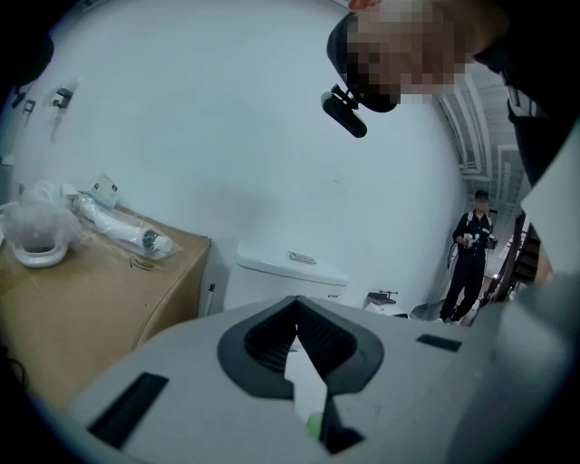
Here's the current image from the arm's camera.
**Of the two, the spot at pixel (208, 185) and the cistern @ (291, 267), which one is farther back?**
the spot at pixel (208, 185)

**Of the two, the spot at pixel (362, 178) and the spot at pixel (284, 293), which one is farther back?**
the spot at pixel (362, 178)

**Of the two, the spot at pixel (320, 192) and the spot at pixel (188, 299), which one is farther back?**
the spot at pixel (320, 192)

**Of the two, the spot at pixel (188, 300) and the spot at pixel (227, 275), which one is farther back?**
the spot at pixel (227, 275)

**Could you work out the distance between the cistern @ (291, 267) and the spot at pixel (284, 293) in cm?**
approximately 7.5 centimetres

**What's the length of the vector from the spot at pixel (188, 300) to the spot at pixel (188, 299) in cm?**
approximately 0.6 centimetres

**Length of the straight line joining the spot at pixel (227, 275) and the spot at pixel (208, 185) in cm?**
approximately 34.0 centimetres

